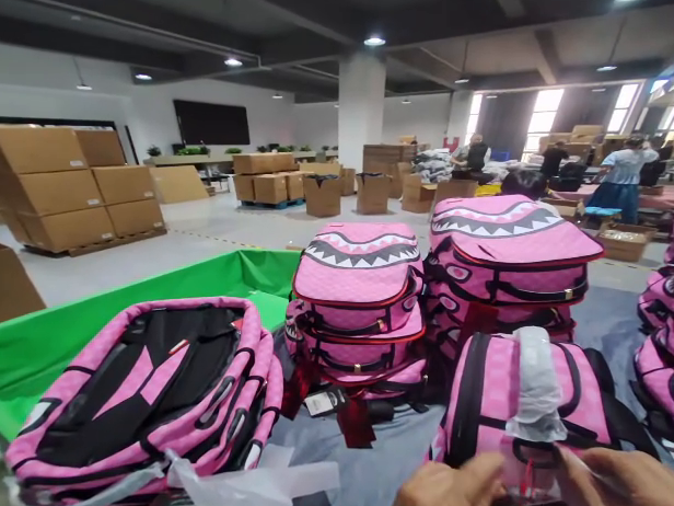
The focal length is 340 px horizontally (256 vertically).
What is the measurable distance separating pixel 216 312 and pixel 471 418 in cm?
63.5

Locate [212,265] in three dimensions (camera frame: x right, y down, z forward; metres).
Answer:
(-0.946, 0.139, 2.586)

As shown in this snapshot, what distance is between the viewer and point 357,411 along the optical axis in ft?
2.415

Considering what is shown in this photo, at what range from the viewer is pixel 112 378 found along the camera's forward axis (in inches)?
25.38

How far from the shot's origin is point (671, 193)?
4.519 meters

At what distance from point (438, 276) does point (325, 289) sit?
1.154 feet

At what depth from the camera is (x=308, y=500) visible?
585mm

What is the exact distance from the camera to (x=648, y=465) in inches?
9.62

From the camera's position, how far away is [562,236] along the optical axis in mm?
824

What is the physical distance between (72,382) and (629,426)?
85.0 cm

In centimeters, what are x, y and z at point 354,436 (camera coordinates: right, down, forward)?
(3.7, 51.6, 69.9)

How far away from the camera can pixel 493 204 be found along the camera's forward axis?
3.240 feet

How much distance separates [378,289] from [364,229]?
322 mm

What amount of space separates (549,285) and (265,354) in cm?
64.0

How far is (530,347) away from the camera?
35.9cm

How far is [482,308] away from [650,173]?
16.652 feet

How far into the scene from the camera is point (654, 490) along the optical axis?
0.226 meters

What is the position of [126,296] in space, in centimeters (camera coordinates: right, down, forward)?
(-138.6, 38.4, 222.4)
